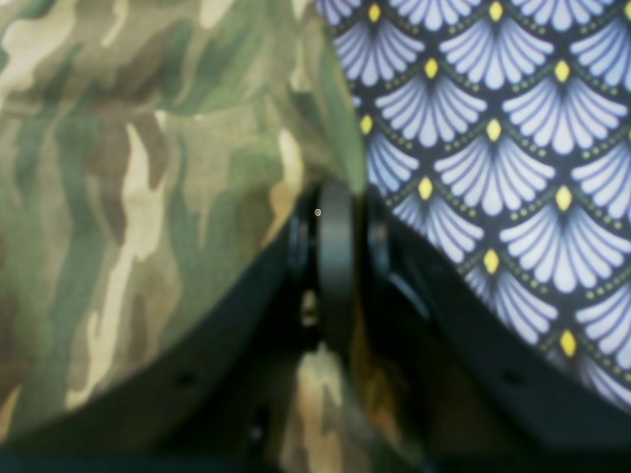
1. What's farther from the viewpoint: the spot at (597, 157) or the spot at (123, 404)?
The spot at (597, 157).
2. How far back from the lens is the spot at (442, 292)?
Approx. 7.5 centimetres.
3. Where along the depth axis is the spot at (545, 191), counting from the camera?
Approx. 10.6 centimetres.
4. Need depth of the spot at (502, 268) from the camera.
Approx. 10.6 centimetres.
5. How far do you reckon the spot at (502, 268) is from the spot at (123, 404)?
Approx. 9.3 centimetres.
6. i need the depth for the spot at (297, 108)
Approx. 12.1 centimetres.
7. depth of the spot at (601, 164)
Approx. 10.3 centimetres.
